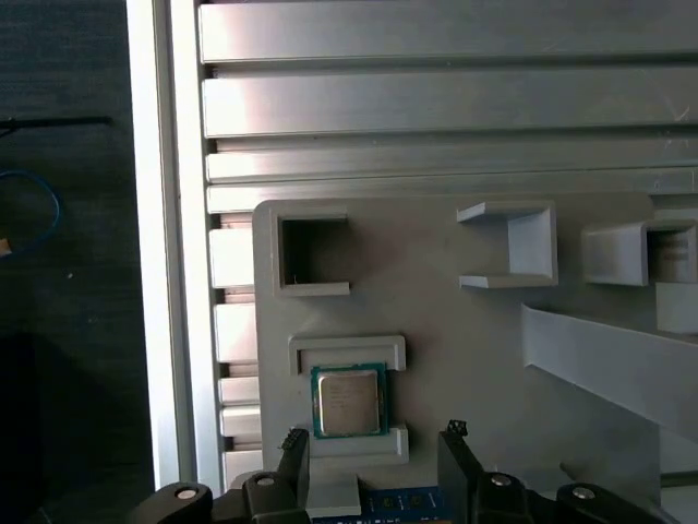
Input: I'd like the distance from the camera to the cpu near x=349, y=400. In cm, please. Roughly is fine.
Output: 21 centimeters
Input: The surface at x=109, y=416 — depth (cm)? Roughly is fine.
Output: 106 centimeters
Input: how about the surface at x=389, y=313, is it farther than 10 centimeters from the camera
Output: yes
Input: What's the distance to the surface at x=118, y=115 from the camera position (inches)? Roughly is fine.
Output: 42 inches
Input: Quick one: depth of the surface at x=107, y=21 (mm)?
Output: 1060 millimeters
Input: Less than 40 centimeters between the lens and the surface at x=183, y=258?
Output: yes
